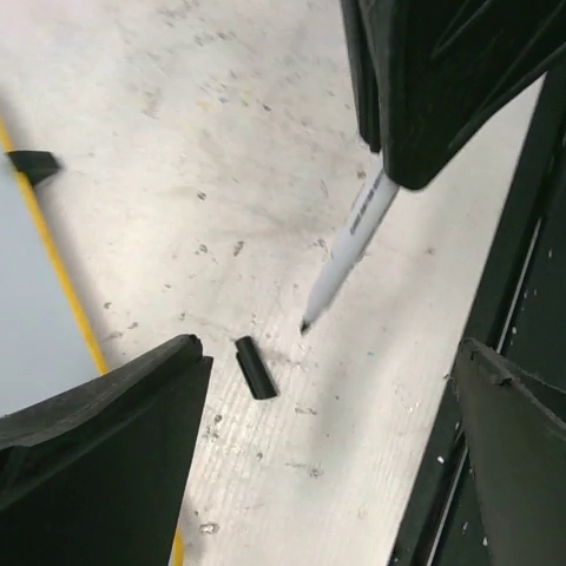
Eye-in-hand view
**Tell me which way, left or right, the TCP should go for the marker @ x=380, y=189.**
Right.

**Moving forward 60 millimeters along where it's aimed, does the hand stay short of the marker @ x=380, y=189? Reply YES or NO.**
NO.

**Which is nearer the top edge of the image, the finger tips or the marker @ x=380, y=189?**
The marker @ x=380, y=189.

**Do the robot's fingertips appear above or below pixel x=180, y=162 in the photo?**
Below.

